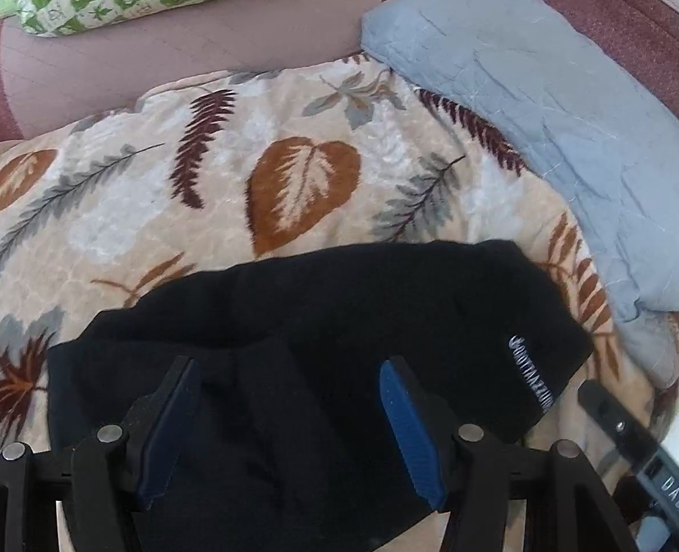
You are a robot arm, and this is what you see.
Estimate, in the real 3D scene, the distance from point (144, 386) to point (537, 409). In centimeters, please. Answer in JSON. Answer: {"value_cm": 24.6}
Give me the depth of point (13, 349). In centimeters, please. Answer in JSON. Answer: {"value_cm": 18.5}
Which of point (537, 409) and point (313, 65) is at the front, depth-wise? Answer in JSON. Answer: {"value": "point (537, 409)"}
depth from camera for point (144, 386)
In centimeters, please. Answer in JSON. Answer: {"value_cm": 15.9}
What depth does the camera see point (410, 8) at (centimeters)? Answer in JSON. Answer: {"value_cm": 41.2}
